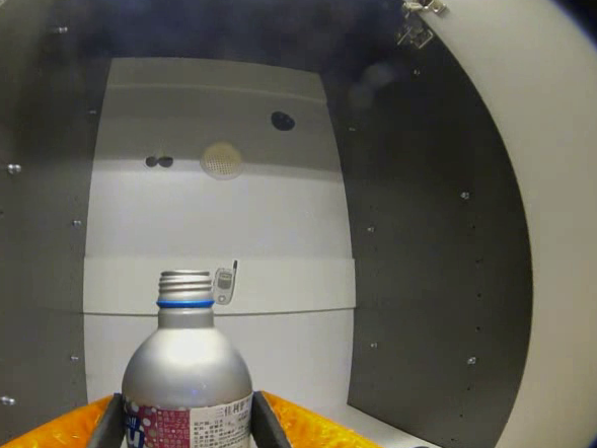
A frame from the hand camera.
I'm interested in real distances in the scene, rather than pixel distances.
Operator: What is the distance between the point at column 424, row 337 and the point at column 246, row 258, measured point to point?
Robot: 23.5 cm
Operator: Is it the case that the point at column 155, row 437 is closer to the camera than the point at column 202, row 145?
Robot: yep
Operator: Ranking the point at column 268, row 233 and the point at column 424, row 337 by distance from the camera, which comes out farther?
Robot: the point at column 268, row 233
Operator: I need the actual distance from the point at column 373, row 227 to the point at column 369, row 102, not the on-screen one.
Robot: 18.3 cm
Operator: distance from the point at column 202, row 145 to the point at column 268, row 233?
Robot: 16.1 cm
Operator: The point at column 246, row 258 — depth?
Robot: 39.6 cm
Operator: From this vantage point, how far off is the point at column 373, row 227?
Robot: 40.9 cm
